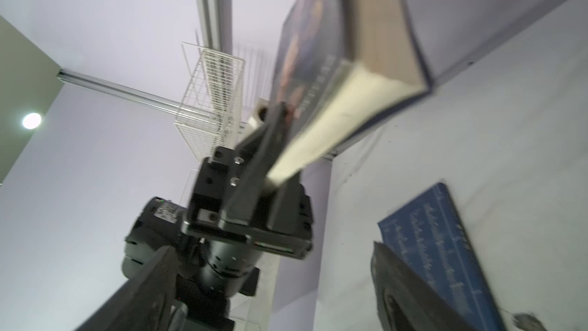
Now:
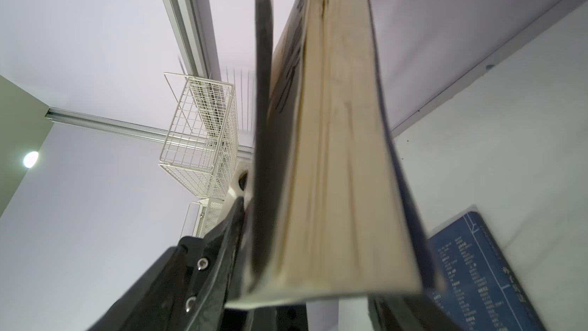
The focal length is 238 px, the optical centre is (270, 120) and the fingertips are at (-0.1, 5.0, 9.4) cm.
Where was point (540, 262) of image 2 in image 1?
[485, 218]
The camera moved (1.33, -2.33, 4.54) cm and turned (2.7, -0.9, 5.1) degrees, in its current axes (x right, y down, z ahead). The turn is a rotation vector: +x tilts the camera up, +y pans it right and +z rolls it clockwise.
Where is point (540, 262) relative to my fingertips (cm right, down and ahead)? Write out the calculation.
In image 1: (485, 218)
Lens distortion: small
Without the rotation = (485, 218) rotated by (-2.7, 0.9, -5.1) degrees = (505, 212)
Shift in y = 212 - 262 = -50 px
Pixels from centre = 212 - 120 = 92 px
Depth = (focal length * move down - pixels from centre * move ahead) / shift = (238 * (-2.33) - 92 * 4.54) / (-50) = (-554.54 - 417.68) / (-50) = -972.22 / (-50) = 19.4 cm
Right of the camera: about 22.1 cm
Down from the camera: about 10.8 cm
Offset = (right, down, depth) - fingertips = (22.1, 10.8, 19.4) - (-0.1, 5.0, 9.4) = (22.2, 5.8, 10.0) cm
If I closed now, would that point be between the fingertips? no
